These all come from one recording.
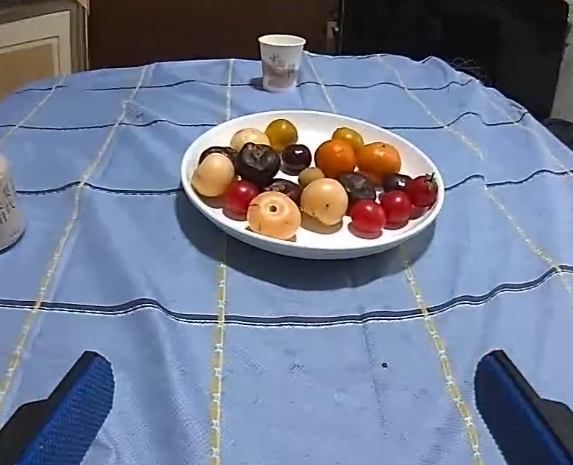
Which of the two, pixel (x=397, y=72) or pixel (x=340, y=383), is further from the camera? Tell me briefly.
Pixel (x=397, y=72), I'd say.
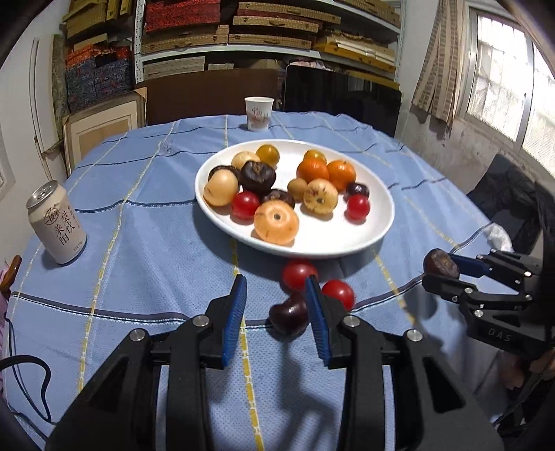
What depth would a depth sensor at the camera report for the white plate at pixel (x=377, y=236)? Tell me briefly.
It's roughly 19cm from the lens.
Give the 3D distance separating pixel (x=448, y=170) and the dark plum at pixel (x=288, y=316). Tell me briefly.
Roughly 167cm in a straight line.
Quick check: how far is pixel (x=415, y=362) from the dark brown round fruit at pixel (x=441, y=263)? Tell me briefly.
It comes to 14cm.
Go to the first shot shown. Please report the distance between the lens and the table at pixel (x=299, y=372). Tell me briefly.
Around 29cm.
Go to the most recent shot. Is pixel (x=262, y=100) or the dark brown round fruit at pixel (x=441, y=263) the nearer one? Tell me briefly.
The dark brown round fruit at pixel (x=441, y=263) is nearer the lens.
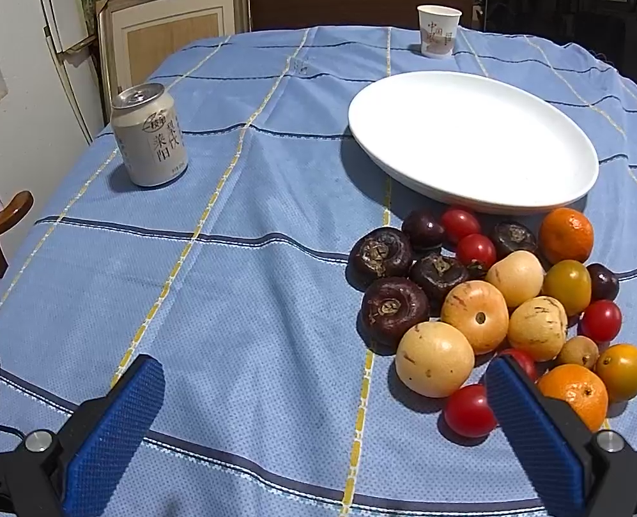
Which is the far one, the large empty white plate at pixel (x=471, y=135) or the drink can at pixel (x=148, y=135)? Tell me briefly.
The large empty white plate is more distant.
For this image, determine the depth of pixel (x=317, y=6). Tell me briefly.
Pixel (x=317, y=6) sits about 121cm away.
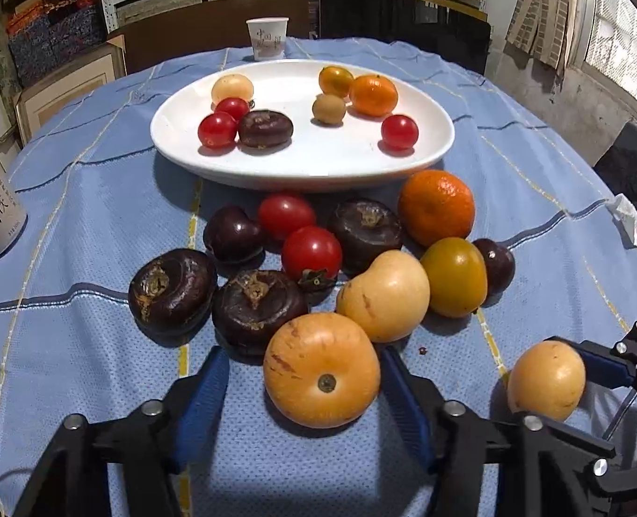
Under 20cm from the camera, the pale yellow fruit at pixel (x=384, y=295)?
yes
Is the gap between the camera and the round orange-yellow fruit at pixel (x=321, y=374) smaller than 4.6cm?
no
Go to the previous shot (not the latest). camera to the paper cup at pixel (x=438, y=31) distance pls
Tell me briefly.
The depth is 53cm.
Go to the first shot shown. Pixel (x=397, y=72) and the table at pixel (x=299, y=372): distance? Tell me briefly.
Estimated: 68cm.
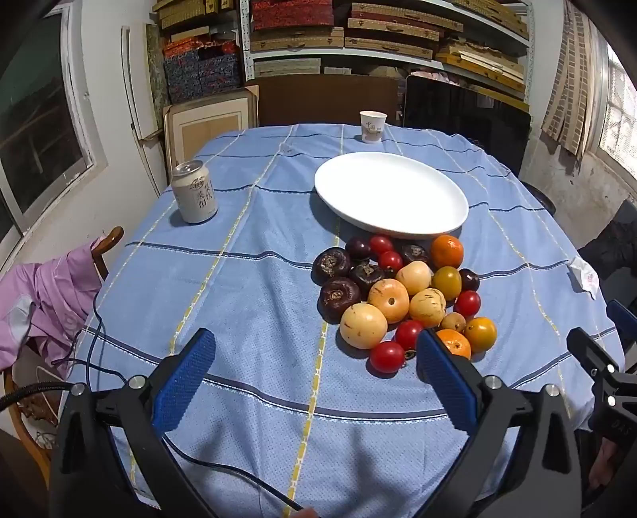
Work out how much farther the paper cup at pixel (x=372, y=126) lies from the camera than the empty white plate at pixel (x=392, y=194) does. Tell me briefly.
It's 16cm farther away.
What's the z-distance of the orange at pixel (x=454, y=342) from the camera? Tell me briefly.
I'd estimate 18cm.
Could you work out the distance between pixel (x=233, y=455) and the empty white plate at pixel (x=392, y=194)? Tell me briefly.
About 42cm.
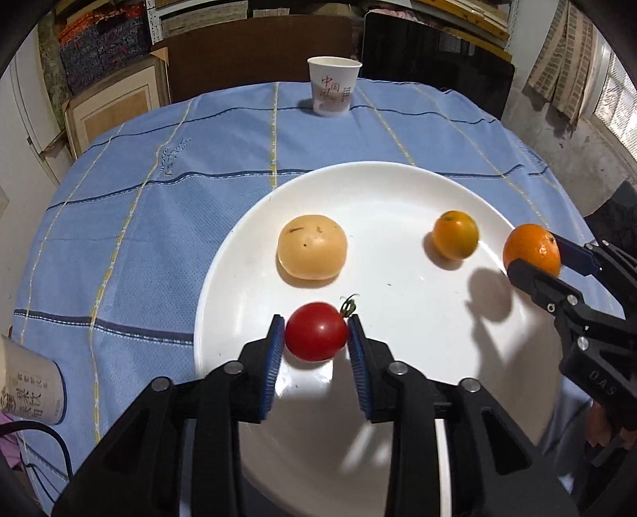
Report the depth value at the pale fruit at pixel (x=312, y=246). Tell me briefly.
About 14cm.
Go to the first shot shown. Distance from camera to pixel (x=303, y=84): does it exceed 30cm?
yes
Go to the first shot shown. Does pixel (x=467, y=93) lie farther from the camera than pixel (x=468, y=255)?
yes
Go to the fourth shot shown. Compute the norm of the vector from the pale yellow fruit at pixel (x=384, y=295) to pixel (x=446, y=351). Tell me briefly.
Just about 5cm.
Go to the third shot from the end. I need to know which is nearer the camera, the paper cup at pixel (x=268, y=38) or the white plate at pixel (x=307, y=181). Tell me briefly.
Pretty sure it's the white plate.
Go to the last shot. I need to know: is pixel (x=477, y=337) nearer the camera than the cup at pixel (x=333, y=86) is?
yes
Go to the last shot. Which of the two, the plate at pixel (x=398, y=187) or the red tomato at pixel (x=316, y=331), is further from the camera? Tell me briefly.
The plate lies farther out.
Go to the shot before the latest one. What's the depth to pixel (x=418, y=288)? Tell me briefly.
Depth: 24cm.
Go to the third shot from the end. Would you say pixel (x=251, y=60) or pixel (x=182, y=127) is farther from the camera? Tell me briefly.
My answer is pixel (x=251, y=60).
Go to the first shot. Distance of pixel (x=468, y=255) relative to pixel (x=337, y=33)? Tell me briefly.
roughly 128cm
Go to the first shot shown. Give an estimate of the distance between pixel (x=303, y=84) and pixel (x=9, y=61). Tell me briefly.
About 113cm, straight-line.
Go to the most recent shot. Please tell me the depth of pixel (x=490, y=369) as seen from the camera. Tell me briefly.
About 13cm.
